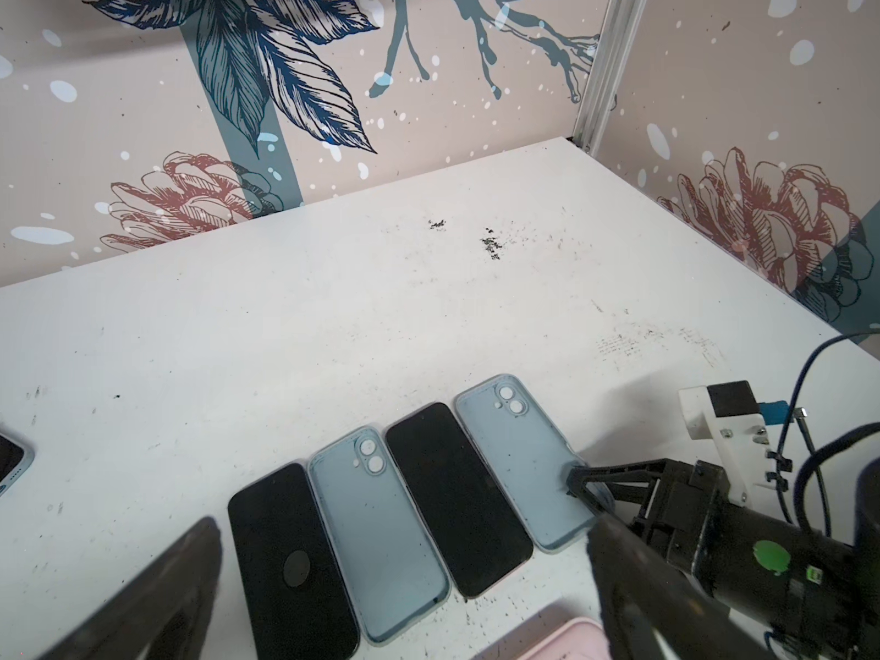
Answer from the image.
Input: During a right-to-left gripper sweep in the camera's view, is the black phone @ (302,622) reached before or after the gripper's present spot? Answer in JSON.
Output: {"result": "after"}
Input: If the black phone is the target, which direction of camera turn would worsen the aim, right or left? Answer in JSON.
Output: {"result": "right"}
